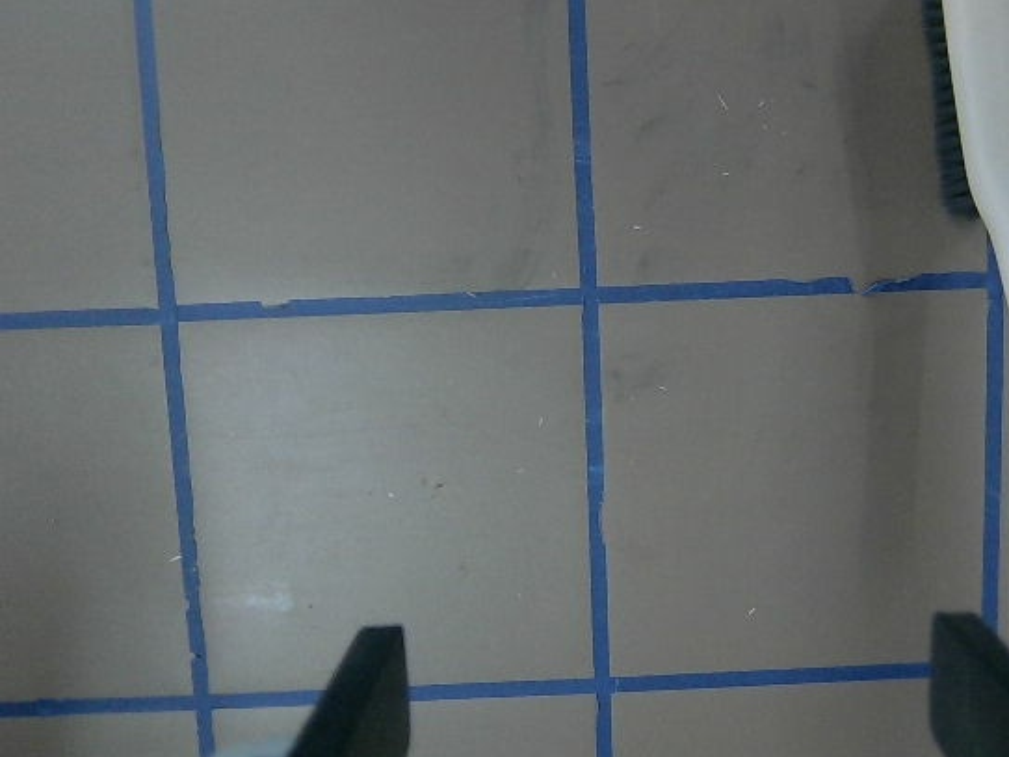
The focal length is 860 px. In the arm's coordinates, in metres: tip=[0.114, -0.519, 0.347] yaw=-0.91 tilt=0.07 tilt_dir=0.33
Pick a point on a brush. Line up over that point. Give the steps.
Brush: at (989, 144)
Going straight down, the gripper lands at: (612, 401)
Gap right in the image ≈ 0.196 m
Gap up in the image ≈ 0.136 m
Image right, in the arm's axes = (cos(yaw), sin(yaw)) = (cos(-0.91), sin(-0.91)) = (0.614, -0.790)
Image up, in the arm's axes = (-sin(yaw), cos(yaw)) = (0.790, 0.614)
Move = gap right × image right + gap up × image up = 0.196 × (0.614, -0.790) + 0.136 × (0.790, 0.614) = (0.228, -0.071) m
Target = tip + move = (0.114, -0.519) + (0.228, -0.071) = (0.342, -0.590) m
Length of the move = √(0.228² + (-0.071)²) = 0.239 m
Lined up before moving (within 0.02 m)? 0.239 ≥ 0.02, so no
